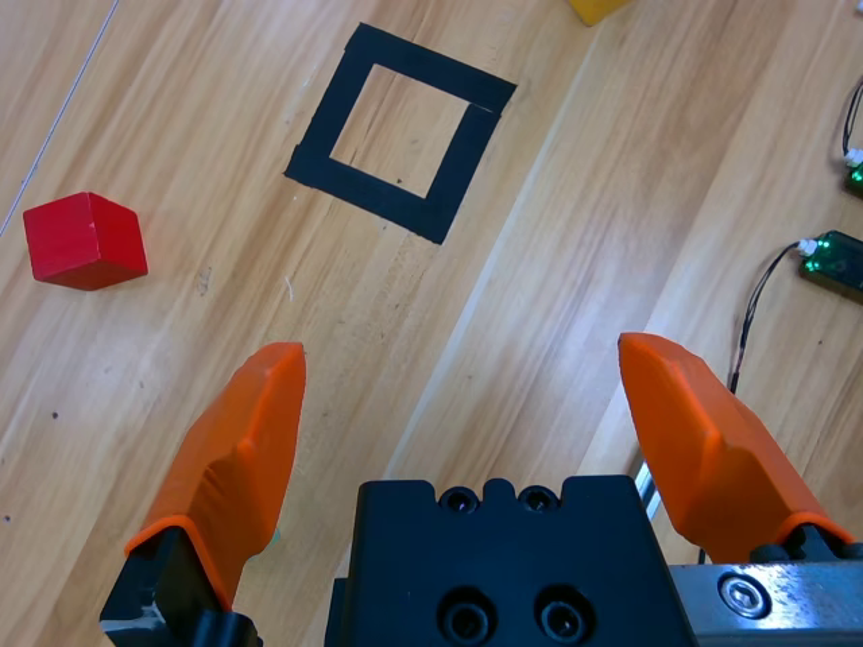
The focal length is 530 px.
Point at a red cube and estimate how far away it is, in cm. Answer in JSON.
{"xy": [85, 243], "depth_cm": 27.8}
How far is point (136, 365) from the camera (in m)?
0.31
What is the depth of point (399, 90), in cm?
30.7
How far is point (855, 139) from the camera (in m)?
0.28
